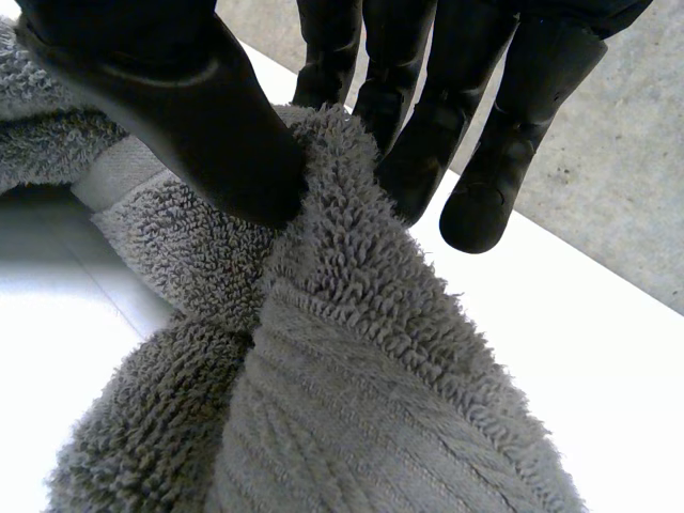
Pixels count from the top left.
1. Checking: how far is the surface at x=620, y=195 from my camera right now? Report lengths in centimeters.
52.2cm
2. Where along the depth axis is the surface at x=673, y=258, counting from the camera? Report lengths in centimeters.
50.6cm
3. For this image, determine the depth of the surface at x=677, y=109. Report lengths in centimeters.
47.4cm
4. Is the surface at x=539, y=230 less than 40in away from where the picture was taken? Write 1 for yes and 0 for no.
1
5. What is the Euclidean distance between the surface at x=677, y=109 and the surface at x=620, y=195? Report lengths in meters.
0.107m
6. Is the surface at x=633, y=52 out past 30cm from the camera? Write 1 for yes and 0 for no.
1
